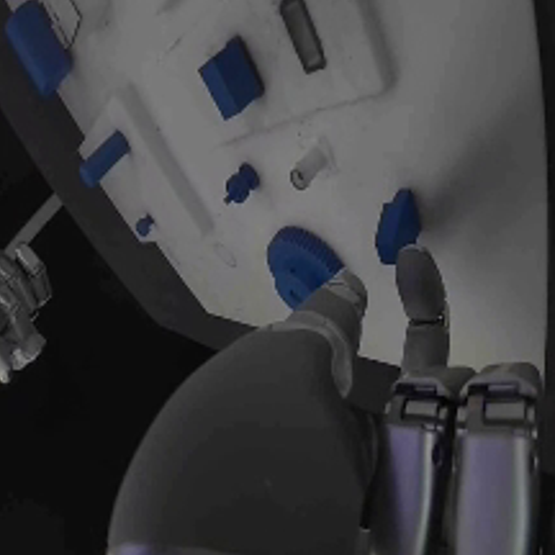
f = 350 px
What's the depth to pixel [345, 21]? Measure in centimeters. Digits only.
10.8
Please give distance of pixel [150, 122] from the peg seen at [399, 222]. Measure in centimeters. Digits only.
19.5
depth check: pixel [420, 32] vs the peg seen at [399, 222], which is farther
peg seen at [399, 222]
